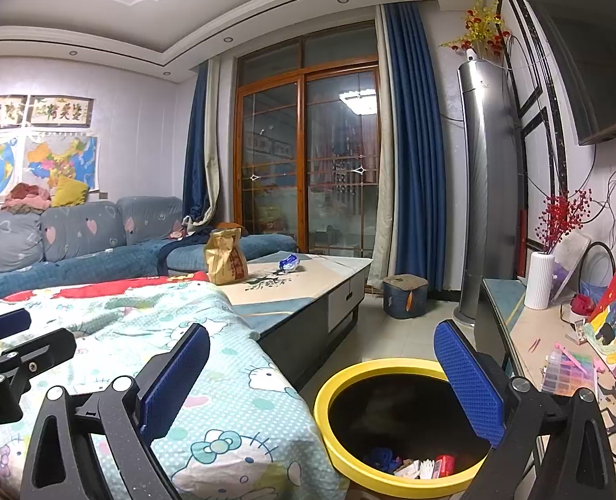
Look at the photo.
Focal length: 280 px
[INFO] the spot at (108,331) distance from the spot at (134,198) (m): 2.89
[INFO] the small blue-and-white wrapper depth (m): 1.43
[INFO] coffee table in view: yes
